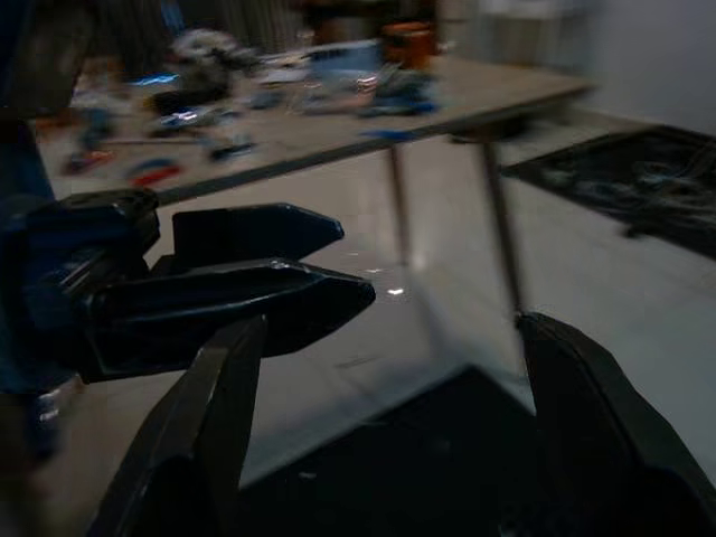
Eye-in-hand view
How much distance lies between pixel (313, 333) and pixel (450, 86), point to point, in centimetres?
78.9 cm
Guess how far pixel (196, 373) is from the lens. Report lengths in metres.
0.080 m
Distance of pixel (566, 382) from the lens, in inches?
3.3 in
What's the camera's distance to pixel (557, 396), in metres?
0.088 m
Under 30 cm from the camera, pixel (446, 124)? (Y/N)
N
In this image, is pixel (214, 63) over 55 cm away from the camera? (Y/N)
Y
